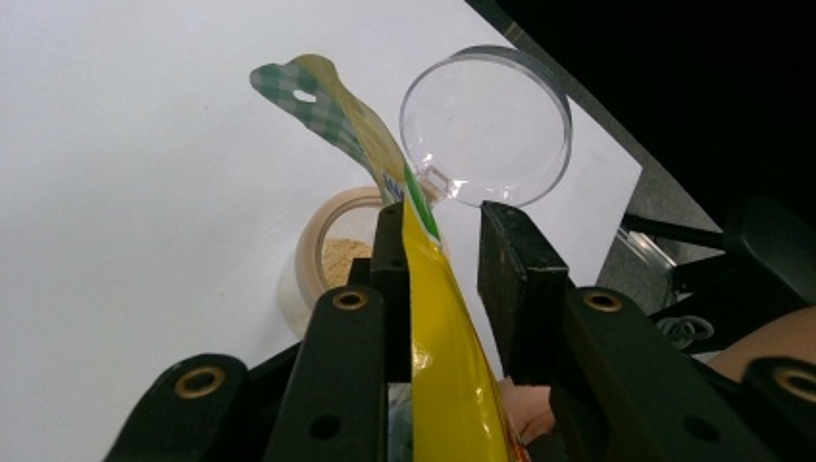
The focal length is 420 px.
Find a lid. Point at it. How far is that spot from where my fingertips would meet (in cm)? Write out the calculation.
Where the fingertips would meet: at (445, 238), depth ≈ 11.2 cm
Lid: at (487, 124), depth ≈ 19.7 cm
Forward = object depth - fingertip depth = 19.7 - 11.2 = 8.5 cm
Right of the fingertips ≈ 2.8 cm
Down from the fingertips ≈ -5.2 cm
Distance = √(forward² + right² + down²) = √(8.5² + 2.8² + (-5.2)²) = 10.4 cm
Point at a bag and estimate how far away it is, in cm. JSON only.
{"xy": [433, 318], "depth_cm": 7.8}
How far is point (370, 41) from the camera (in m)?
0.372
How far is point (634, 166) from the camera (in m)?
0.458
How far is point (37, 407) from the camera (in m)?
0.212
